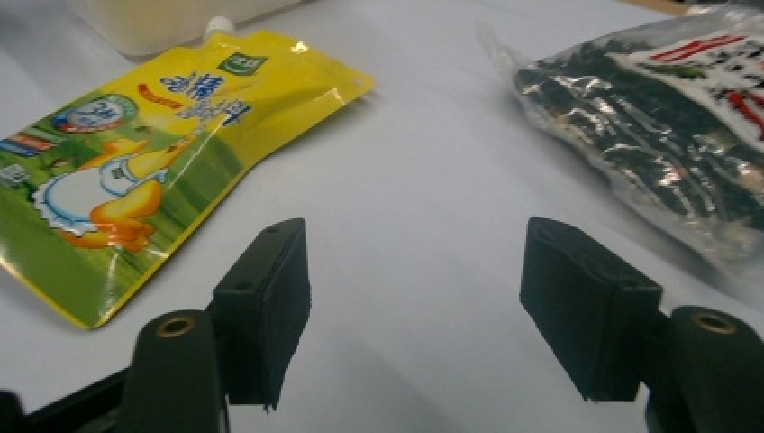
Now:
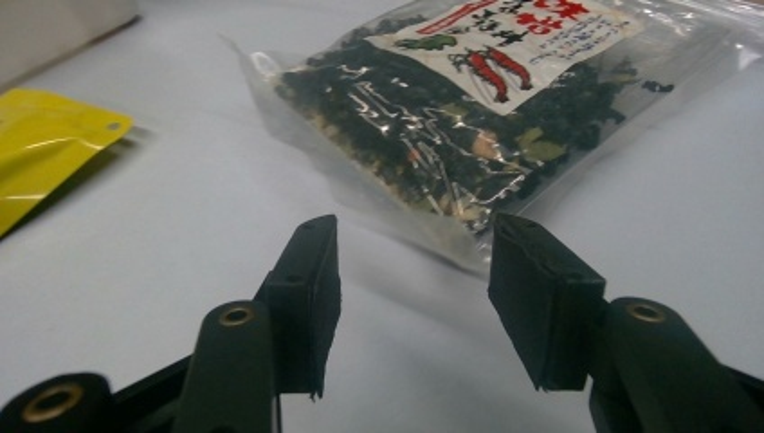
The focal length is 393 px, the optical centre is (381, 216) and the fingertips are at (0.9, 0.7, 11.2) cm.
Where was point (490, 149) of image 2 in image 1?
[757, 183]
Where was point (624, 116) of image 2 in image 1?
out of view
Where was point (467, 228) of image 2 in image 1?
[736, 250]
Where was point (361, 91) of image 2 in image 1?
[618, 103]
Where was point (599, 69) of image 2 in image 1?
out of view
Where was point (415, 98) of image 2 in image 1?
[678, 120]
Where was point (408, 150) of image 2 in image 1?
[673, 167]
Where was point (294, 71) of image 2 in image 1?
[529, 69]
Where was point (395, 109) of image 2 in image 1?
[656, 126]
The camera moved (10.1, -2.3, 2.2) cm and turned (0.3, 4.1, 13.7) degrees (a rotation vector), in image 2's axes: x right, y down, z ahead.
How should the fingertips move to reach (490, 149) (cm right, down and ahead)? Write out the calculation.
Same point in image 1: (757, 183)
Lens distortion: small
Corrected for the turn = (757, 183) rotated by (-0.3, -4.1, -13.7) degrees = (690, 108)
Shift in x = 690 - 490 = 200 px
Pixels from centre = 690 - 381 = 309 px
Depth = (focal length × move right - pixels from centre × move ahead) / shift = (393 × 10.1 - 309 × 2.2) / 200 = (3969.3 - 679.8) / 200 = 3289.5 / 200 = 16.4 cm
Right of the camera = (x - centre x) × depth / focal length = (490 - 381) × 16.4 / 393 = 4.5 cm
Down from the camera = (y - centre y) × depth / focal length = (149 - 216) × 16.4 / 393 = -2.8 cm
Offset = (right, down, depth) - fingertips = (4.5, -2.8, 16.4) - (0.9, 0.7, 11.2) = (3.6, -3.5, 5.2) cm
Is that point where the fingertips would close? no
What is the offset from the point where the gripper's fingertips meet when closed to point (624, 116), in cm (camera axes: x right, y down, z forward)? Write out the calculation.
Same point in image 1: out of view, so can't triangulate
Depth ≈ 17.5 cm
Right of the camera = (x - centre x) × depth / focal length = (624 - 381) × 17.5 / 393 = 10.8 cm
Down from the camera = (y - centre y) × depth / focal length = (116 - 216) × 17.5 / 393 = -4.5 cm
Offset = (right, down, depth) - fingertips = (10.8, -4.5, 17.5) - (0.9, 0.7, 11.2) = (9.9, -5.2, 6.3) cm
Is that point where the fingertips would close? no
